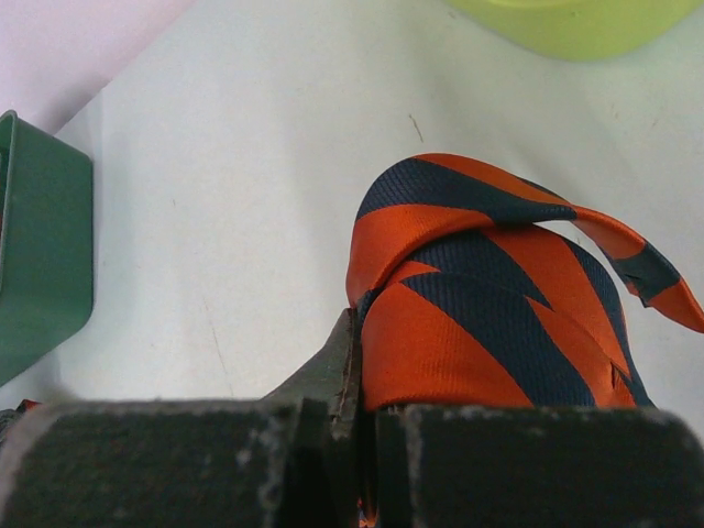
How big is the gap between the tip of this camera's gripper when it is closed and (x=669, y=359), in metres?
0.140

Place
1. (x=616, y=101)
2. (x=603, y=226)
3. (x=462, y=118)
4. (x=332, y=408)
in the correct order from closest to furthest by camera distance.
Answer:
(x=332, y=408) < (x=603, y=226) < (x=616, y=101) < (x=462, y=118)

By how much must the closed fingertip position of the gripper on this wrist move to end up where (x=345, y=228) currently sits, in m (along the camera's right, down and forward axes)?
(-0.009, -0.042, 0.163)

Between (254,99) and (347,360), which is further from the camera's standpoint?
(254,99)

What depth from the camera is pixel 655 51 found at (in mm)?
232

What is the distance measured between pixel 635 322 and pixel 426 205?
5.82 inches

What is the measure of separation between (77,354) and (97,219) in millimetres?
140

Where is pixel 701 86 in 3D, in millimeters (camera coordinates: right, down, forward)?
(166, -84, 216)

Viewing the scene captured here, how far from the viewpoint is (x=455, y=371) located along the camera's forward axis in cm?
8.1

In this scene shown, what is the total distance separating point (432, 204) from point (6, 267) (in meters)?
0.410

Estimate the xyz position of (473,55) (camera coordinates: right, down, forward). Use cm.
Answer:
(7.7, -13.1, 29.3)

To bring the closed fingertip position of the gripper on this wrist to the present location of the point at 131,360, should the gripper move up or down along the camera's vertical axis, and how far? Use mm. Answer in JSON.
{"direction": "down", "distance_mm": 62}

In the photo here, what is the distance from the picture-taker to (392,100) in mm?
320

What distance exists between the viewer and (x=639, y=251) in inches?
5.35

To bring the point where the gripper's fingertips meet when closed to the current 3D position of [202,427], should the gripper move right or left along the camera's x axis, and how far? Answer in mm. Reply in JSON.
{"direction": "left", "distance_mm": 16}

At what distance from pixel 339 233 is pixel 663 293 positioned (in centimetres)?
20.1

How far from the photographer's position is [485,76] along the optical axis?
0.931ft

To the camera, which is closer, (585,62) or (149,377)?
(585,62)

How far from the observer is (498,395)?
0.078 meters

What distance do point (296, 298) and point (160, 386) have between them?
0.143 meters

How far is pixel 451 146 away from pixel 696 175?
12.7 cm

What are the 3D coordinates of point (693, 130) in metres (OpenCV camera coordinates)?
(0.160, -0.062, 0.213)

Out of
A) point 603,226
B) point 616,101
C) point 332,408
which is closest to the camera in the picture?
point 332,408

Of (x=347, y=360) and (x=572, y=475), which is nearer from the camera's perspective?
(x=572, y=475)

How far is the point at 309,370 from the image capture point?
0.321 feet

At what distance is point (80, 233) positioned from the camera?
47.8 centimetres

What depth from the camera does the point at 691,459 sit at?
0.031 metres
